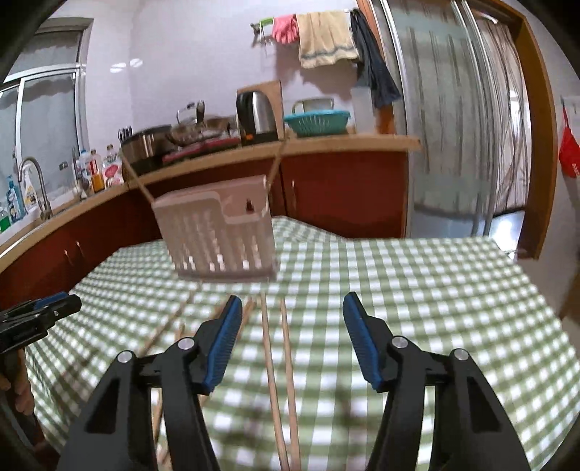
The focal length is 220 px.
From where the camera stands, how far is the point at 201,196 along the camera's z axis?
272 mm

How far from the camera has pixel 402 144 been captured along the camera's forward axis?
1.653 ft

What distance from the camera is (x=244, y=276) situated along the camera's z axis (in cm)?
33.0

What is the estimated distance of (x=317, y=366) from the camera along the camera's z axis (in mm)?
196

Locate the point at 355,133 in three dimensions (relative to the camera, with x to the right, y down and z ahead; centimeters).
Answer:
(27.7, -48.1, 85.4)

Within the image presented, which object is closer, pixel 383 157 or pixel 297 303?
pixel 297 303

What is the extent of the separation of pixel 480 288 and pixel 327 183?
0.494m

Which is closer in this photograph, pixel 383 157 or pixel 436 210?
pixel 383 157

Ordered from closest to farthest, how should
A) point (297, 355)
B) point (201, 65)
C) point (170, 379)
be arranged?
point (170, 379), point (297, 355), point (201, 65)

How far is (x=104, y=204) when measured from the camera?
26.31 inches

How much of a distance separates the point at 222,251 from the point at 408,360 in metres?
0.288

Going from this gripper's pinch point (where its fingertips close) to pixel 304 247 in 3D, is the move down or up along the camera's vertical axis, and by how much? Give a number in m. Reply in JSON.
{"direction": "up", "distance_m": 0.030}

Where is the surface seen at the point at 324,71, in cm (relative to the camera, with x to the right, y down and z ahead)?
(16.9, -89.4, 88.7)

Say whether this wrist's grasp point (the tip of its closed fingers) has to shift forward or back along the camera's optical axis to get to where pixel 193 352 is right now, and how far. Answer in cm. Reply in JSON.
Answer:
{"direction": "back", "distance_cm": 5.8}

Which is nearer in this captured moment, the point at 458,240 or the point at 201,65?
the point at 458,240

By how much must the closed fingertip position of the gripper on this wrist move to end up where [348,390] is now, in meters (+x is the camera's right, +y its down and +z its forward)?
(0.050, 0.096, 0.036)

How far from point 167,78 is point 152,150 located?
703 millimetres

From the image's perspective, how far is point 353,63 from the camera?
790mm

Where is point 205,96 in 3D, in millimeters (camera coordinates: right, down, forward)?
(-525, -898, 1056)

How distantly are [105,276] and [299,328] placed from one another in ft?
1.646

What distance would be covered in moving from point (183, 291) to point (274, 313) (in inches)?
6.60

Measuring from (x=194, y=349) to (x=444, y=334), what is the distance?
0.249 metres

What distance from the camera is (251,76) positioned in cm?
96.3

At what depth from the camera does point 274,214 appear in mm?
715

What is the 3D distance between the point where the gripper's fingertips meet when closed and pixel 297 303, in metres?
0.161

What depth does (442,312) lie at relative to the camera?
221 millimetres

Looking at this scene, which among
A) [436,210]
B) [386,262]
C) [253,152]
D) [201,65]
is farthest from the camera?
[436,210]
